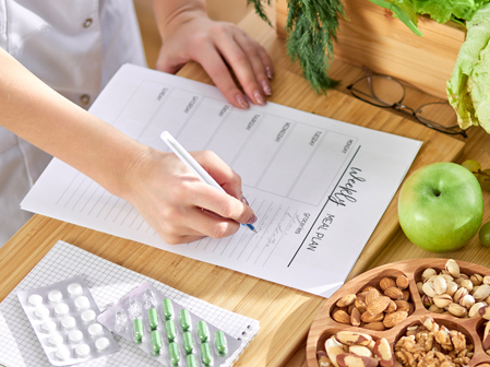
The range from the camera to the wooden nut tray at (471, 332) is 92.1 centimeters.
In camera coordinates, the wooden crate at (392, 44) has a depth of 111.9 centimeters.
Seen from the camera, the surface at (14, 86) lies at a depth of 100.3 centimeters.
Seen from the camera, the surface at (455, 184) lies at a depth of 98.7 centimeters.
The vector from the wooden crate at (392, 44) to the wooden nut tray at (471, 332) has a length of 33.9 centimeters.
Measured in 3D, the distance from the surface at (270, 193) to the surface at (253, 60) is 16.9 centimeters.
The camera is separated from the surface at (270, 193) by 106.4 centimeters.
